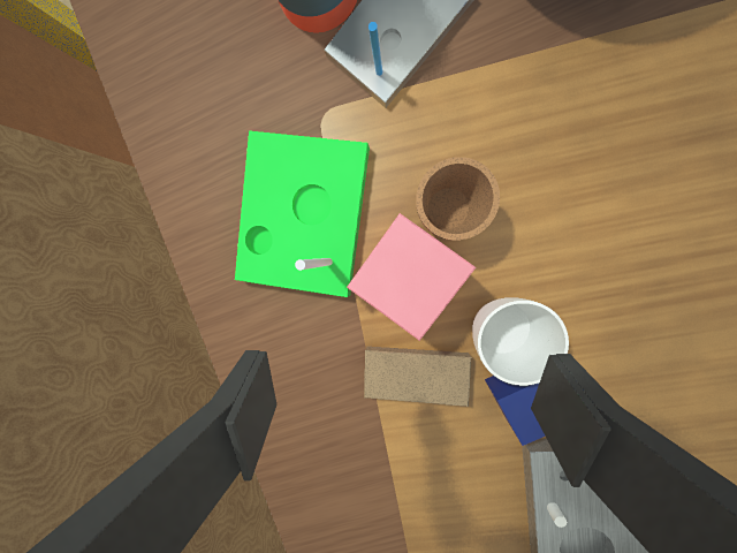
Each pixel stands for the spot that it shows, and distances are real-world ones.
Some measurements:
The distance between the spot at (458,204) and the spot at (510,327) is 9.0 centimetres.
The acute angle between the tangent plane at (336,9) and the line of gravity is 1°.
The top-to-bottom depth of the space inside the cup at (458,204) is 3.8 centimetres.
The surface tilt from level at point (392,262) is 0°.
